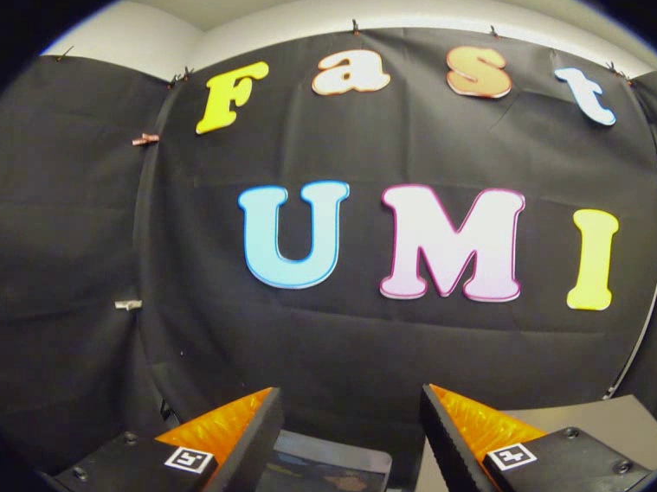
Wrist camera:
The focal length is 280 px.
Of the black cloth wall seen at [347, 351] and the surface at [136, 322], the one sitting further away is the surface at [136, 322].
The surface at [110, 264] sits 766 millimeters from the camera.
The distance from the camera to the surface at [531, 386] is 520 millimeters.
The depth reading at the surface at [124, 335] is 776 millimeters.
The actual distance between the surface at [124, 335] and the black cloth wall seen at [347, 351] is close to 800 millimeters.
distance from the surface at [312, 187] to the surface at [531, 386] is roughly 864 millimeters
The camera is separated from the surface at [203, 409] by 825 millimeters.
